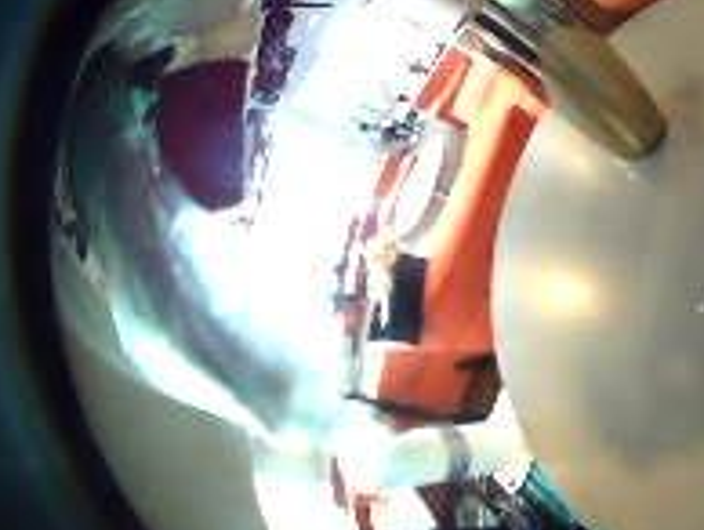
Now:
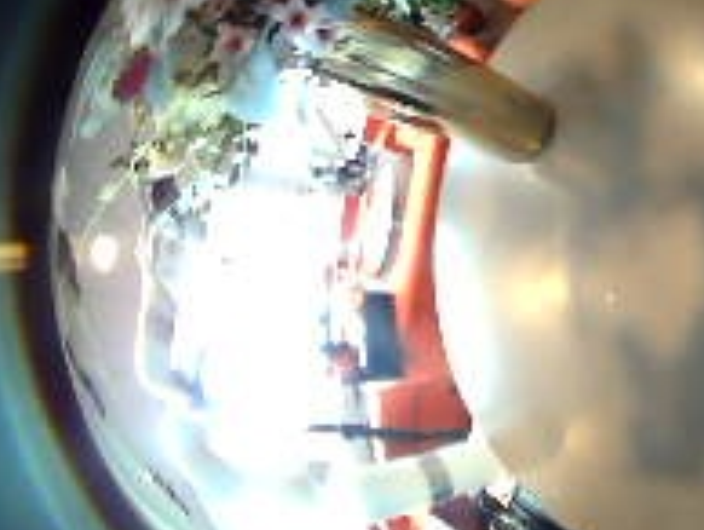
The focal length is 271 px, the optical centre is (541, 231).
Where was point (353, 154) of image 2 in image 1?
[403, 117]
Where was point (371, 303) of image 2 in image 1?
[403, 264]
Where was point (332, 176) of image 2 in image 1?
[377, 133]
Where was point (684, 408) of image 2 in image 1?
out of view
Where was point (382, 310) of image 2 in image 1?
[412, 273]
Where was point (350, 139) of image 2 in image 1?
[402, 102]
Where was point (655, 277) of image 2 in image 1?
out of view
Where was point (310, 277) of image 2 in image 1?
[335, 225]
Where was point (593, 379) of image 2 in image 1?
[660, 379]
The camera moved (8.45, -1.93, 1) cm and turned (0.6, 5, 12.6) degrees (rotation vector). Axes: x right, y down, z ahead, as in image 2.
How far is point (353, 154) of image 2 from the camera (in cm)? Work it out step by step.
Match in image 1: (403, 117)
Lens distortion: too large to triangulate
Depth ≈ 448.5 cm
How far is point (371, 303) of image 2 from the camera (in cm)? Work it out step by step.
Match in image 1: (403, 264)
Lens distortion: too large to triangulate
Depth ≈ 98.6 cm
